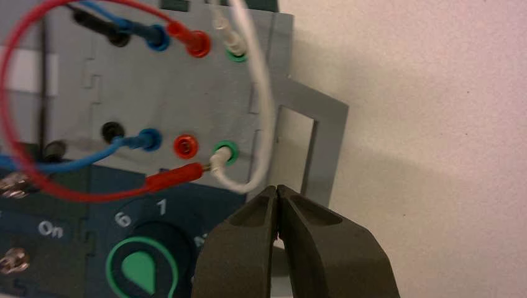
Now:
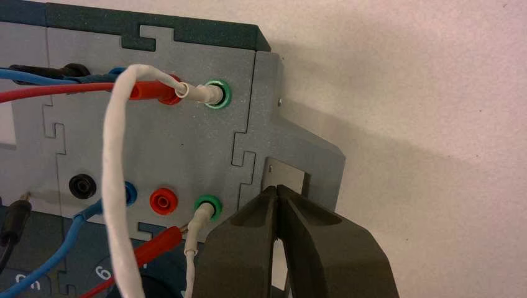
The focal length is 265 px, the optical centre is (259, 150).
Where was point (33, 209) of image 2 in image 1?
[65, 155]
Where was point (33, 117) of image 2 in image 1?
[76, 70]
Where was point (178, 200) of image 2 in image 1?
[199, 145]
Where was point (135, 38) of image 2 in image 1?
[173, 0]
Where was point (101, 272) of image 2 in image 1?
[121, 219]
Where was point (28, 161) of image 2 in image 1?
[66, 110]
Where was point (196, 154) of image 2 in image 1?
[217, 103]
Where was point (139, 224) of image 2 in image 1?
[161, 169]
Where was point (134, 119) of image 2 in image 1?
[166, 71]
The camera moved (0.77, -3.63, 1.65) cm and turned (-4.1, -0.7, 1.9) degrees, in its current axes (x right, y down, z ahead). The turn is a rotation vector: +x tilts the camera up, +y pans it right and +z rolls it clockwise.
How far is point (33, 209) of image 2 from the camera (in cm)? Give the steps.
Match in image 1: (65, 155)
Lens distortion: small
Without the rotation = (65, 155) rotated by (4.1, 0.7, -1.9) degrees = (70, 142)
Disparity in y = 142 - 209 = -67 px
Pixels from centre = 142 - 150 = -8 px
Depth = (focal length * move down - pixels from centre * move ahead) / disparity = (265 * (-3.63) - (-8) * 1.65) / (-67) = (-961.95 - (-13.2)) / (-67) = -948.75 / (-67) = 14.2 cm
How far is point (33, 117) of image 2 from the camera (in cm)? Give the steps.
Match in image 1: (76, 70)
Lens distortion: small
Without the rotation = (76, 70) rotated by (4.1, 0.7, -1.9) degrees = (74, 56)
Disparity in y = 56 - 117 = -61 px
Pixels from centre = 56 - 150 = -94 px
Depth = (focal length * move down - pixels from centre * move ahead) / disparity = (265 * (-3.63) - (-94) * 1.65) / (-61) = (-961.95 - (-155.1)) / (-61) = -806.85 / (-61) = 13.2 cm
